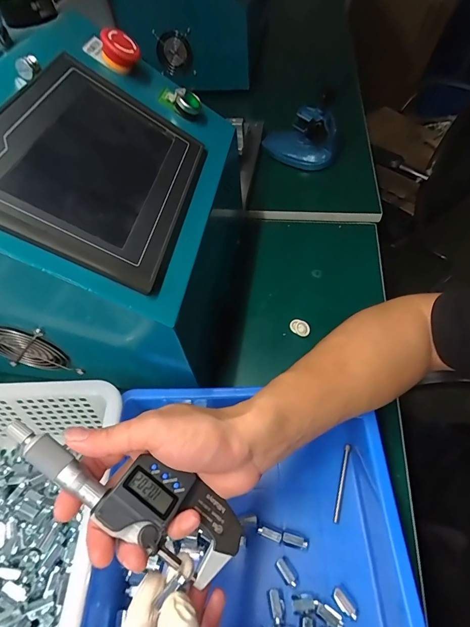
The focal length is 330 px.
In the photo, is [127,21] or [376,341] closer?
[376,341]

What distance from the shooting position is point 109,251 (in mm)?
245

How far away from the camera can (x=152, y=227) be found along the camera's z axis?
277mm

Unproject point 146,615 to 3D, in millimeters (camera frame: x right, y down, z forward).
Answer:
(-52, 177, 196)

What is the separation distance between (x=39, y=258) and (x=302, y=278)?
1.126ft

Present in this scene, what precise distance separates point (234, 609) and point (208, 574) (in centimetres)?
10.7

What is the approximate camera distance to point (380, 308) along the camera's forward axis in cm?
31.9

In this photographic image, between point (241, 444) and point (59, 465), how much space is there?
11.4 cm

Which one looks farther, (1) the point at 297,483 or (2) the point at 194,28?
(2) the point at 194,28

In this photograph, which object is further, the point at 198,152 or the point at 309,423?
the point at 198,152

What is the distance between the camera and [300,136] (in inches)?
24.25

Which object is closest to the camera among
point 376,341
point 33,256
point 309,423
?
point 33,256

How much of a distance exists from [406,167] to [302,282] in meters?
0.550

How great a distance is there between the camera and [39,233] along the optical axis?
0.224m

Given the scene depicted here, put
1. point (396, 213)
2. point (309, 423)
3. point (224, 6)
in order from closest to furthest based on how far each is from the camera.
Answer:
point (309, 423) < point (224, 6) < point (396, 213)

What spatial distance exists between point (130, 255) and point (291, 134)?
20.03 inches

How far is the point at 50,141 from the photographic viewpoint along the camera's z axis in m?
0.260

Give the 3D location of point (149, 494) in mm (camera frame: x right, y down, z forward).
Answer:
(-55, 117, 215)

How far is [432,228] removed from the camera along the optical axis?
1.110 m

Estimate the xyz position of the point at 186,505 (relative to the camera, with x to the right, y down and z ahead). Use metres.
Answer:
(-0.033, 0.131, 0.228)

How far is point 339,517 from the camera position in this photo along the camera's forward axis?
0.309m

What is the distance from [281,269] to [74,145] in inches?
11.96

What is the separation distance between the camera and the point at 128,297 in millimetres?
246
